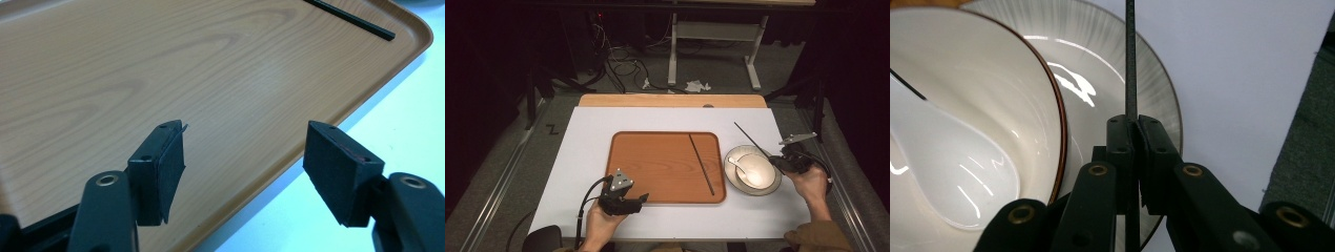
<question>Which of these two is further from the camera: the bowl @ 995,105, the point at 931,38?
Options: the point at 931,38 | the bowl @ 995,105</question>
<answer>the bowl @ 995,105</answer>
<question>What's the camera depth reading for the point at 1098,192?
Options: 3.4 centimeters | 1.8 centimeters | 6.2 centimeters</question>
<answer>6.2 centimeters</answer>
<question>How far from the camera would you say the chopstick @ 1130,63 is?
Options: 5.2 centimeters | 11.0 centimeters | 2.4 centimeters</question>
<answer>11.0 centimeters</answer>
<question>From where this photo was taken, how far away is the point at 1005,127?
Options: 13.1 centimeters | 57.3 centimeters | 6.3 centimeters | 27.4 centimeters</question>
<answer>13.1 centimeters</answer>
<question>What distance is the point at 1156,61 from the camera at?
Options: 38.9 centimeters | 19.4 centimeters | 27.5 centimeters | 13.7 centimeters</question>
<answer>13.7 centimeters</answer>
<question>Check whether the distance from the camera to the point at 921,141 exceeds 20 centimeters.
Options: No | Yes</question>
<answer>No</answer>
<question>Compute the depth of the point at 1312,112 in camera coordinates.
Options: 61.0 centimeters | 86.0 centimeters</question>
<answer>86.0 centimeters</answer>
